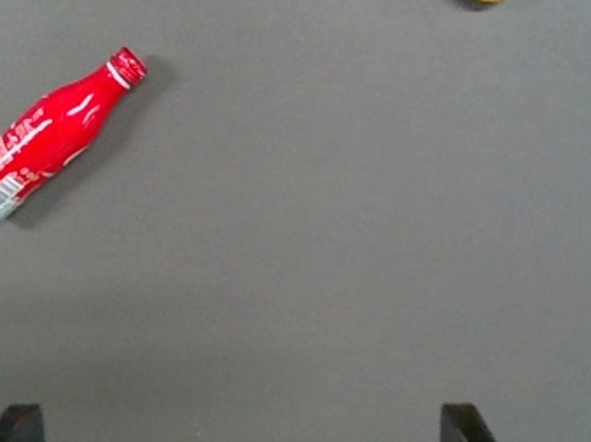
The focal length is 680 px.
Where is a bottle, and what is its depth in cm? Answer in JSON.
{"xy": [62, 124], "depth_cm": 52.6}
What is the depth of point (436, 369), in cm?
60.4
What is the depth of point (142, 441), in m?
0.610
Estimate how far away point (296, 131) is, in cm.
57.9
